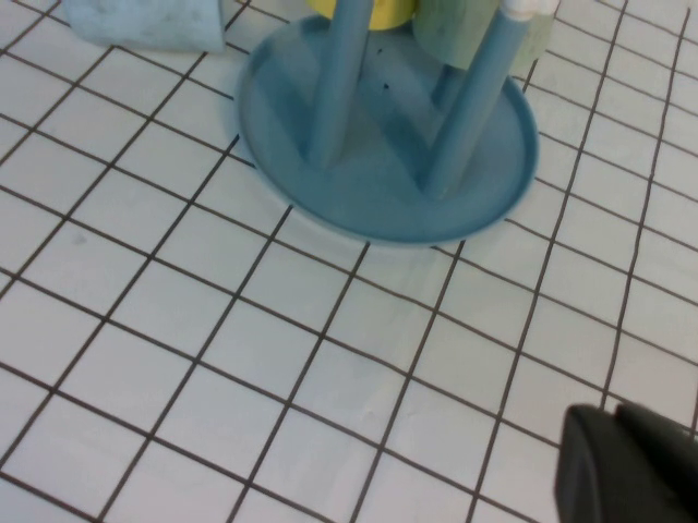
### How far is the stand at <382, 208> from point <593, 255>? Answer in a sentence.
I'd say 129 mm.

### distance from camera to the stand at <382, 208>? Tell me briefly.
Close to 379 mm.

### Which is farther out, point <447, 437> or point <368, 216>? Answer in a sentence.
I'd go with point <368, 216>.

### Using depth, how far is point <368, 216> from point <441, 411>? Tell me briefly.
roughly 117 mm

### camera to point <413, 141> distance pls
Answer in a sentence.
It's about 409 mm away.

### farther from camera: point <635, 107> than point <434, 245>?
yes

